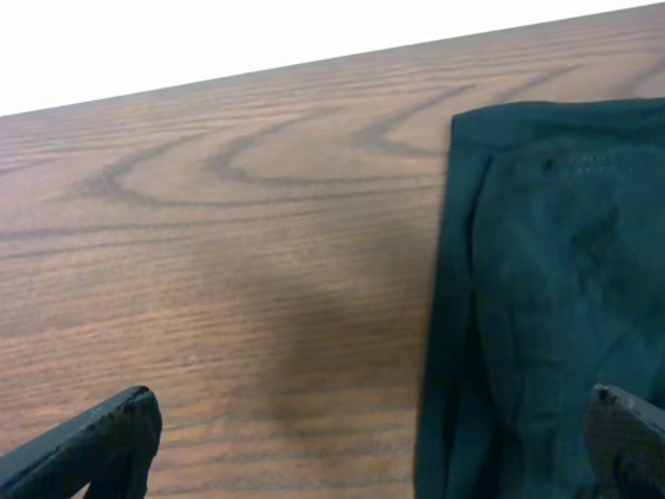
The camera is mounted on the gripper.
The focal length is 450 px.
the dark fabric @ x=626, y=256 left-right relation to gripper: right
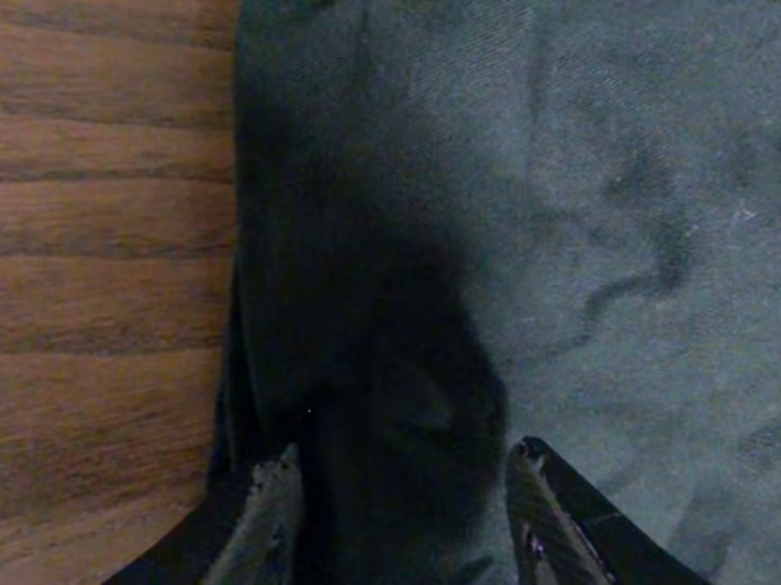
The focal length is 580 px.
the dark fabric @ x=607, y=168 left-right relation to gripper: right
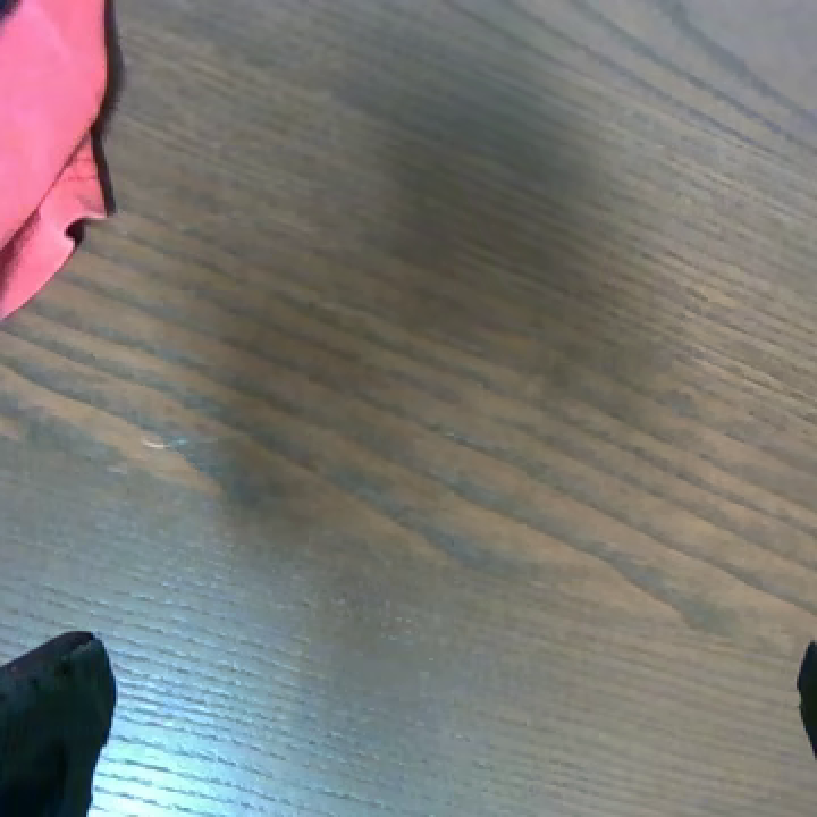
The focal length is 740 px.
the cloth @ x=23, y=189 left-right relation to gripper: left
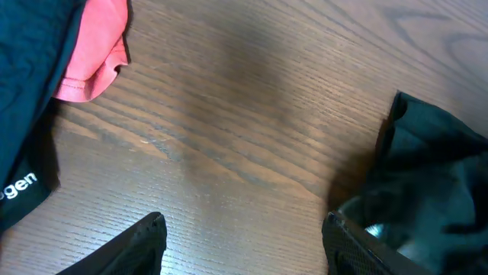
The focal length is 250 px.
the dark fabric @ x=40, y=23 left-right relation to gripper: left
